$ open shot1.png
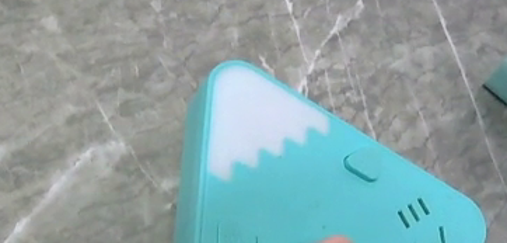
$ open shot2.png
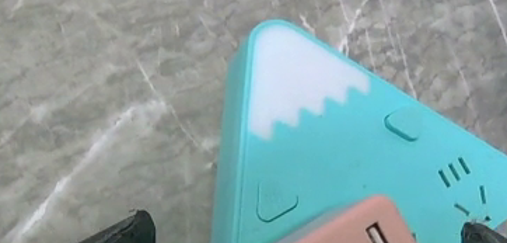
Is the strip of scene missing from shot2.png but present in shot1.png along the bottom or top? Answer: top
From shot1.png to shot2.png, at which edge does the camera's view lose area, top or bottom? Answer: top
